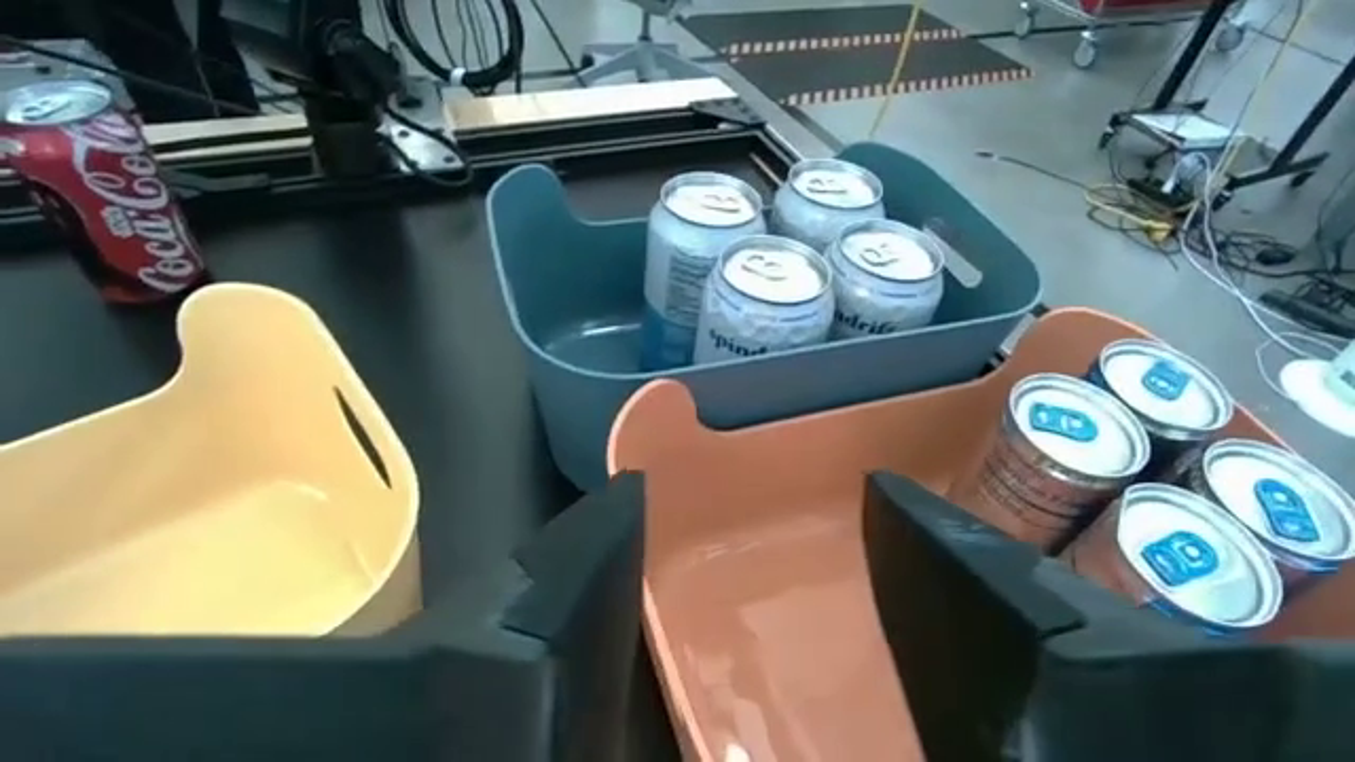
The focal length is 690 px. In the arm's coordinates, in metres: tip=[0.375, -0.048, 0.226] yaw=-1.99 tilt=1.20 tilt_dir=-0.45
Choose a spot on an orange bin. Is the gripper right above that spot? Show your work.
Orange bin: at (769, 648)
Where the gripper would land: below the picture
Offset right in the picture ≈ 0.045 m
Offset up in the picture ≈ 0.090 m
Picture right, in the arm's axes = (cos(yaw), sin(yaw)) = (cos(-1.99), sin(-1.99)) = (-0.407, -0.913)
Picture up, in the arm's axes = (-sin(yaw), cos(yaw)) = (0.913, -0.407)
Move = offset right * picture right + offset up * picture up = 0.045 * (-0.407, -0.913) + 0.090 * (0.913, -0.407) = (0.064, -0.078) m
New position = tip + move = (0.375, -0.048) + (0.064, -0.078) = (0.439, -0.126) m
Distance to move = sqrt(0.064^2 + (-0.078)^2) = 0.101 m
Lined up (within 0.02 m)? 0.101 >= 0.02, so no
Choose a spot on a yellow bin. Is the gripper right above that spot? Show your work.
Yellow bin: at (208, 517)
Where the gripper would land: below the picture
Offset right in the picture ≈ -0.234 m
Offset up in the picture ≈ 0.140 m
Picture right, in the arm's axes = (cos(yaw), sin(yaw)) = (cos(-1.99), sin(-1.99)) = (-0.407, -0.913)
Picture up, in the arm's axes = (-sin(yaw), cos(yaw)) = (0.913, -0.407)
Move = offset right * picture right + offset up * picture up = -0.234 * (-0.407, -0.913) + 0.140 * (0.913, -0.407) = (0.223, 0.157) m
New position = tip + move = (0.375, -0.048) + (0.223, 0.157) = (0.598, 0.109) m
Distance to move = sqrt(0.223^2 + 0.157^2) = 0.273 m
Lined up (within 0.02 m)? 0.273 >= 0.02, so no
